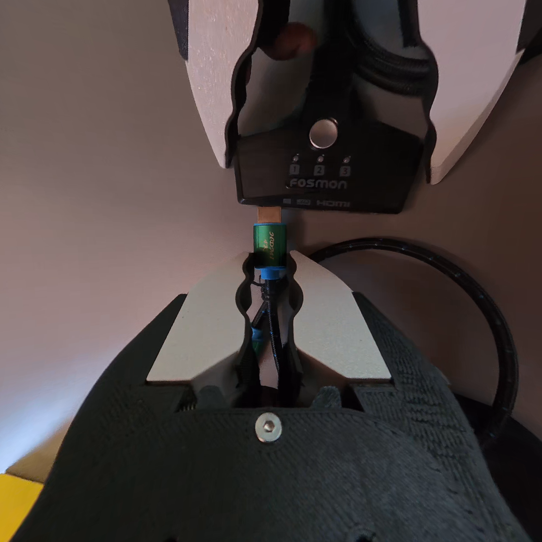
pixel (540, 209) depth (from camera): 11.8 centimetres.
depth to pixel (291, 211): 14.7 centimetres.
sensor-to-pixel (18, 453) distance: 22.1 centimetres.
front-most of pixel (122, 378), pixel (421, 132): Pixel (122, 378).
pixel (221, 107) distance to camera: 11.3 centimetres.
pixel (496, 375) depth value: 12.7 centimetres.
measured distance pixel (18, 453) to pixel (540, 209): 44.9 centimetres.
